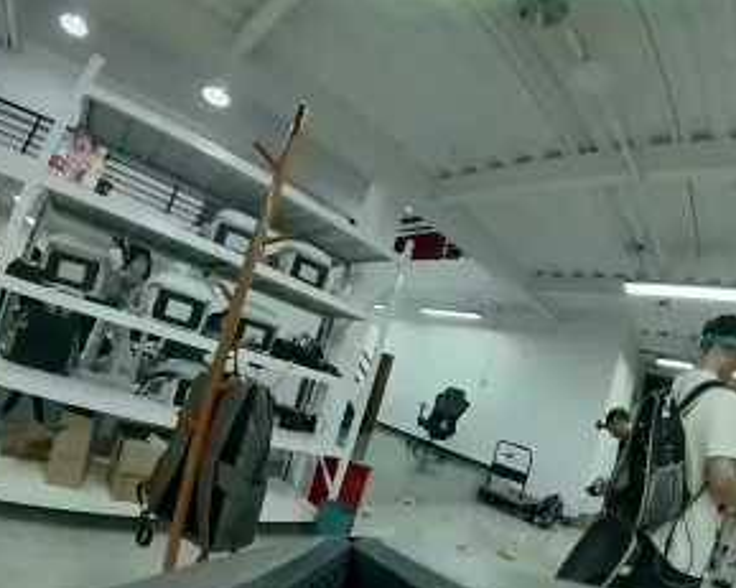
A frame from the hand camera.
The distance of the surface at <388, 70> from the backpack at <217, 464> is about 2.41 meters.
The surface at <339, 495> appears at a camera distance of 2.16 meters.
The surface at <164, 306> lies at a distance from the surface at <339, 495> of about 1.53 meters.
